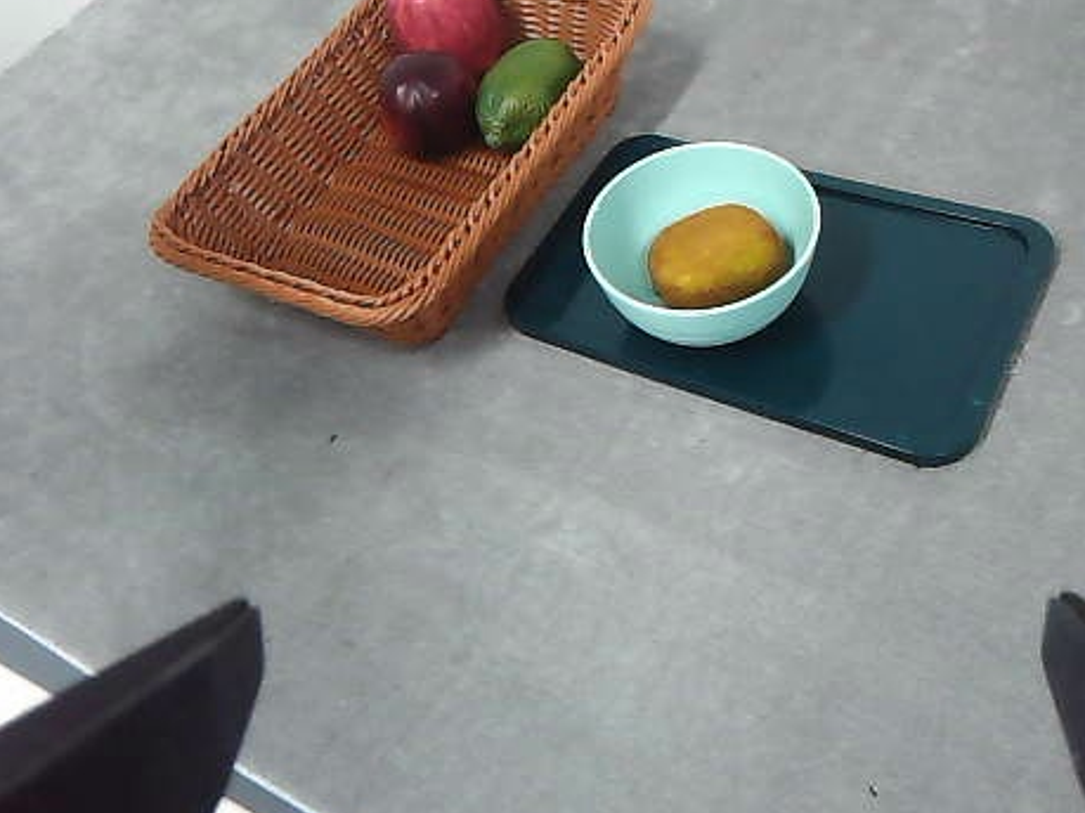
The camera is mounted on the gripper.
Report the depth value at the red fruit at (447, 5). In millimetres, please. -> 661
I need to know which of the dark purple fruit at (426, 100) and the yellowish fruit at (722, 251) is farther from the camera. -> dark purple fruit
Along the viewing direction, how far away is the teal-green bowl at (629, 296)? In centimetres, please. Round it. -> 55
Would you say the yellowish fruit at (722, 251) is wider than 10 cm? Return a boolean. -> false
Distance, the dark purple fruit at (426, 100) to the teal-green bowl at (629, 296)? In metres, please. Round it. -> 0.19
